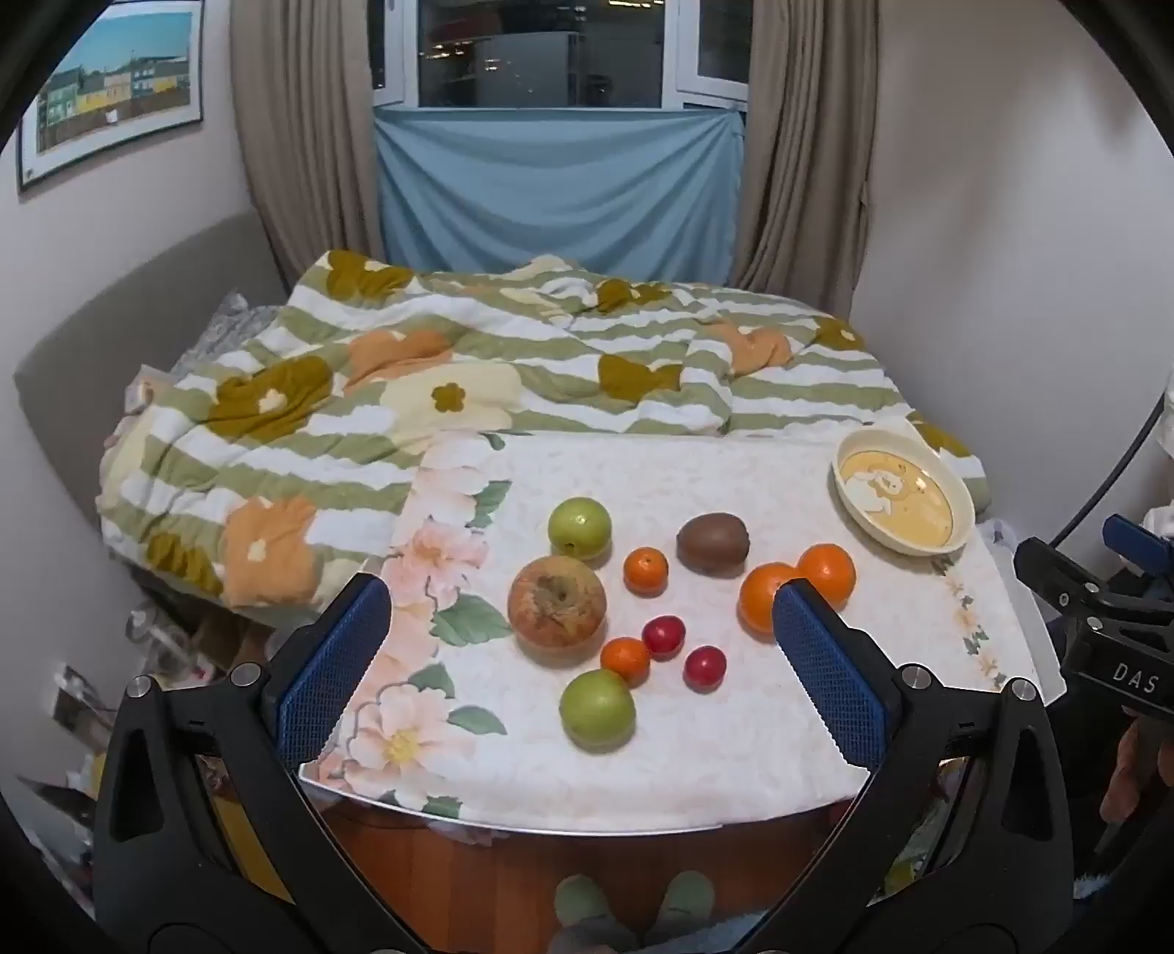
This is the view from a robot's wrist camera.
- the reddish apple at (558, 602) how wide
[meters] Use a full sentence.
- From the image, the width of the reddish apple at (558, 602) is estimated at 0.069 m.
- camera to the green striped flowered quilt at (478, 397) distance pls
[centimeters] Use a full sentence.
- The green striped flowered quilt at (478, 397) appears at a camera distance of 85.2 cm.
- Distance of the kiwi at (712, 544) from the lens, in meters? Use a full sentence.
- The kiwi at (712, 544) lies at roughly 0.363 m from the camera.
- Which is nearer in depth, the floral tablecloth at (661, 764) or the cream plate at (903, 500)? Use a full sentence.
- Of the floral tablecloth at (661, 764) and the cream plate at (903, 500), the shallower in depth is the floral tablecloth.
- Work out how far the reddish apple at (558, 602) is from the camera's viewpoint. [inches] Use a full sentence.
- Measured from the camera, the reddish apple at (558, 602) is 11.7 in away.
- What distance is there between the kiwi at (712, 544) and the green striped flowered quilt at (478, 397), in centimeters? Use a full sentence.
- A straight line from the kiwi at (712, 544) to the green striped flowered quilt at (478, 397) would be 60.7 cm long.
